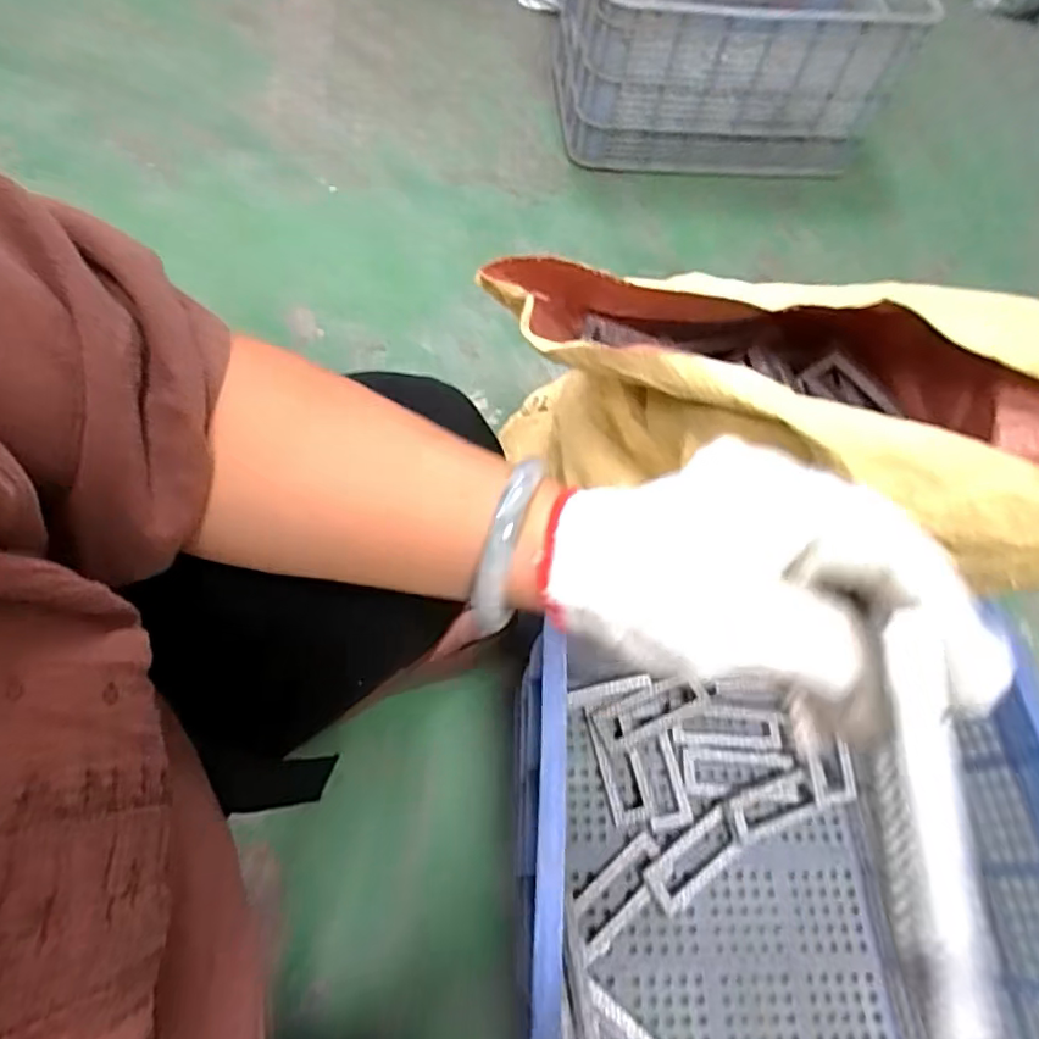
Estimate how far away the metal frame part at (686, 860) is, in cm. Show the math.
Endpoints: (652, 901), (735, 818)
True size ~ 10.9 cm
Size in the image = sqrt((735 - 652)**2 + (901 - 818)**2) = 117 px
Focal length ~ 700 px
Depth = focal length * true size / size in the image = 700 * 10.9 / 117 = 65.2 cm
